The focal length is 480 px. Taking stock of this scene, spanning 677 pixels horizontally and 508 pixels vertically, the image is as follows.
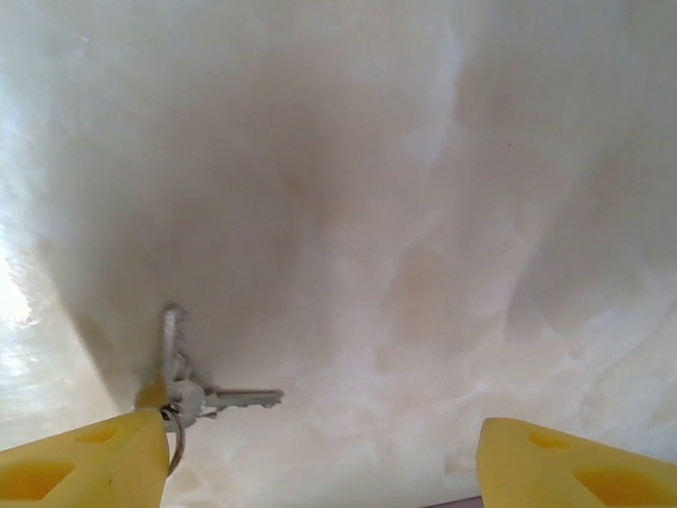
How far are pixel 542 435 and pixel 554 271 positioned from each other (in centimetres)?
3.7

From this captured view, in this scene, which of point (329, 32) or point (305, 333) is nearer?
point (329, 32)

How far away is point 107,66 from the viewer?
63 millimetres

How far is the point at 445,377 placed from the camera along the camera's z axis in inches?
4.60

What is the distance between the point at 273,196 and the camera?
0.260 feet

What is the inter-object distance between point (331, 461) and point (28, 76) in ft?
0.361

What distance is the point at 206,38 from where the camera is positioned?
64mm

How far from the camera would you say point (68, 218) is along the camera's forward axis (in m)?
0.074

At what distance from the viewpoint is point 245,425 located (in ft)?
0.366

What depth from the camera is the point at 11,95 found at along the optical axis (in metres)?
0.062

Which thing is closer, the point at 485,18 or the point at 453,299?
the point at 485,18

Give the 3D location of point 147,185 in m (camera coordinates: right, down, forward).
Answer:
(-0.030, -0.011, 0.074)

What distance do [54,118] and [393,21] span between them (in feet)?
0.162

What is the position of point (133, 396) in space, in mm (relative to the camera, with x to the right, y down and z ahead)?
(-43, 30, 98)

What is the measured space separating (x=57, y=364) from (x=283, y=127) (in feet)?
0.208

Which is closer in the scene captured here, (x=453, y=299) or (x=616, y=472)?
(x=616, y=472)

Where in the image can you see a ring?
(191, 386)

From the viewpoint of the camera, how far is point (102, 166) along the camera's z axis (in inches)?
2.77
